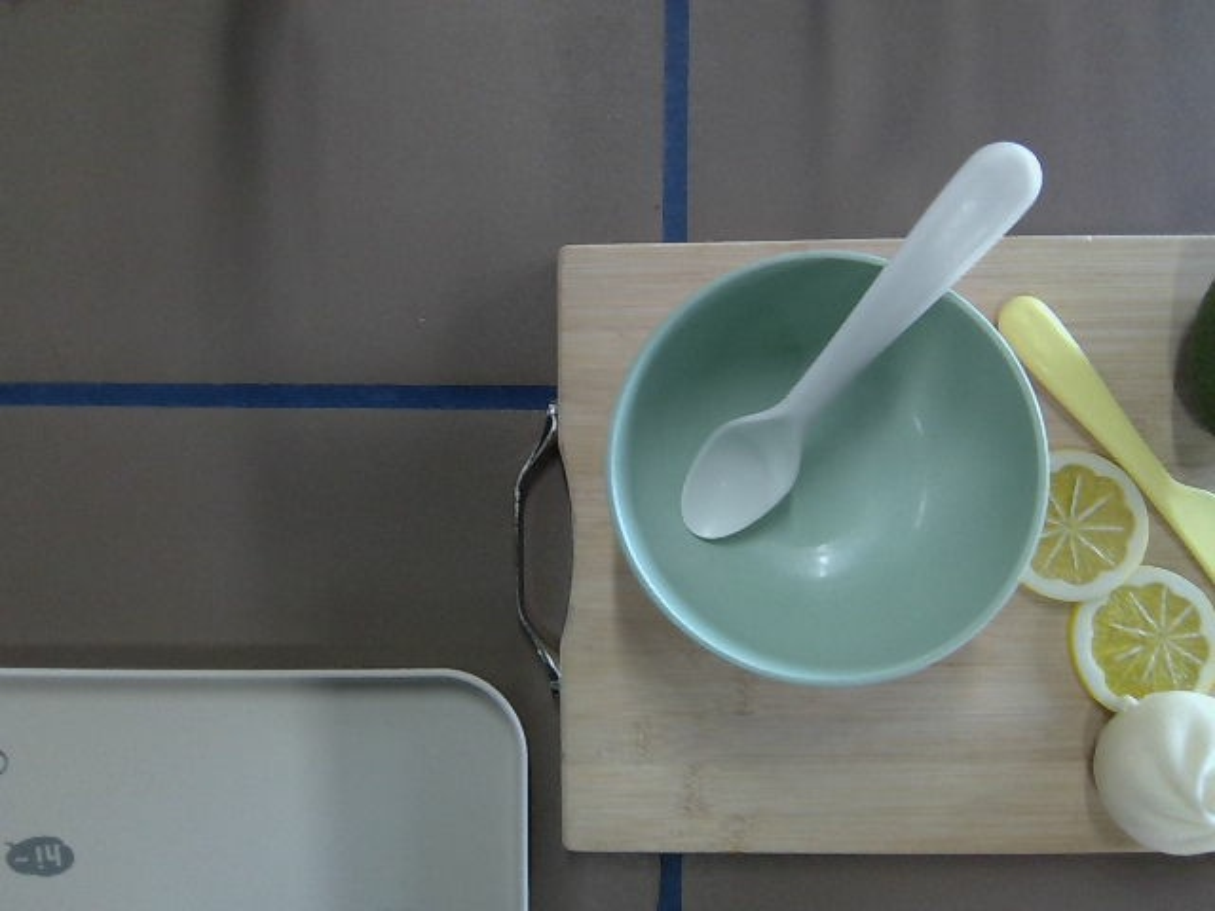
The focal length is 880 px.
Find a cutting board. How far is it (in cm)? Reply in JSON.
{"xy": [690, 754], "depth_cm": 34.1}
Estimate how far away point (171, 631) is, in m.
0.37
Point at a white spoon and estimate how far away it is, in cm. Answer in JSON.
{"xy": [745, 469], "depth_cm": 31.2}
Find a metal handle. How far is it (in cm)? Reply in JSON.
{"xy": [551, 655], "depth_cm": 35.5}
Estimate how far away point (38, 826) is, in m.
0.36
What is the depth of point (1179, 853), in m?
0.31
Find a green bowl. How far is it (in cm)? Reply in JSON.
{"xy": [897, 549], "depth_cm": 31.1}
